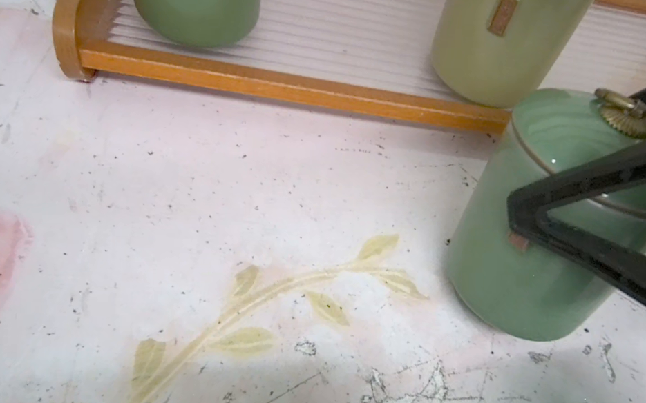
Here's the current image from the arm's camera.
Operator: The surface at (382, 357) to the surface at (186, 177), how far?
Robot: 5.5 inches
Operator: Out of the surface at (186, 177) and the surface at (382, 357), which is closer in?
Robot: the surface at (382, 357)
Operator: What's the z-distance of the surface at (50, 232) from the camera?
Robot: 9.1 inches
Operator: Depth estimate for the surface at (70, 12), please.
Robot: 10.2 inches
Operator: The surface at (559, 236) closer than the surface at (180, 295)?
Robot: yes
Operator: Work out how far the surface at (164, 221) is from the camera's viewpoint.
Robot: 9.6 inches
